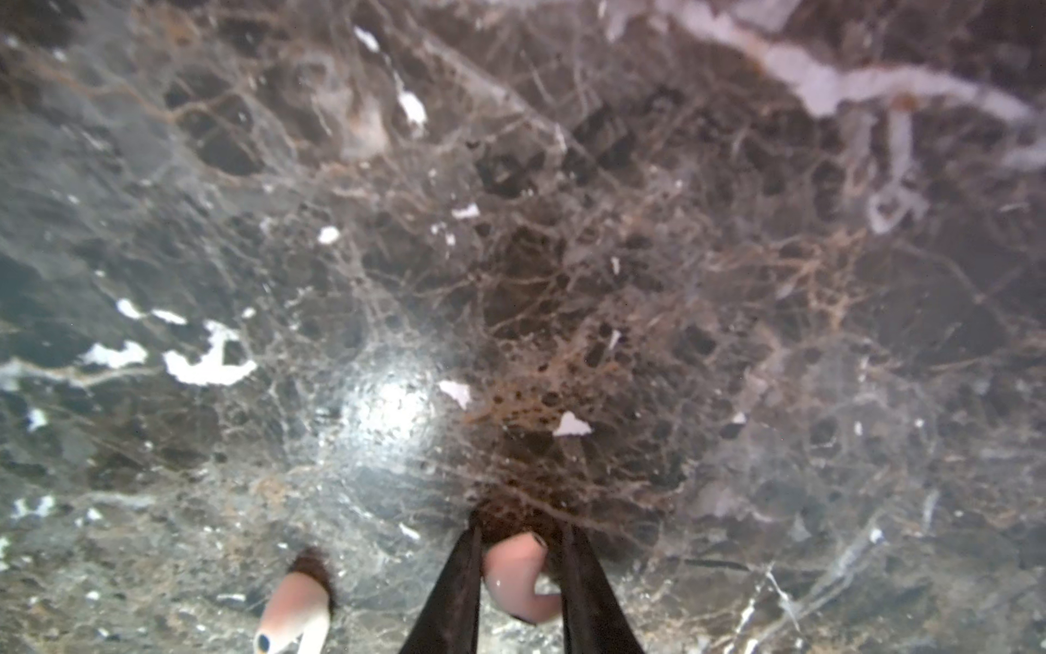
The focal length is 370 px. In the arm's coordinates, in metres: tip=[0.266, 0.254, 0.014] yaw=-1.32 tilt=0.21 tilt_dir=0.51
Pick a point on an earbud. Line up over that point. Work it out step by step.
Earbud: pixel (518, 578)
Where the gripper would land: (514, 548)
Error right in the picture: about 0.001 m
Error up in the picture: about -0.002 m
Picture right, in the arm's axes = (cos(yaw), sin(yaw)) = (cos(-1.32), sin(-1.32)) = (0.248, -0.969)
Picture up, in the arm's axes = (-sin(yaw), cos(yaw)) = (0.969, 0.248)
Move = error right * picture right + error up * picture up = 0.001 * (0.248, -0.969) + (-0.002) * (0.969, 0.248) = (-0.002, -0.001) m
Goal = tip + move = (0.266, 0.254) + (-0.002, -0.001) = (0.264, 0.253) m
Distance to move = sqrt((-0.002)^2 + (-0.001)^2) = 0.002 m
Lined up to begin with (within 0.02 m)? 0.002 < 0.02, so yes
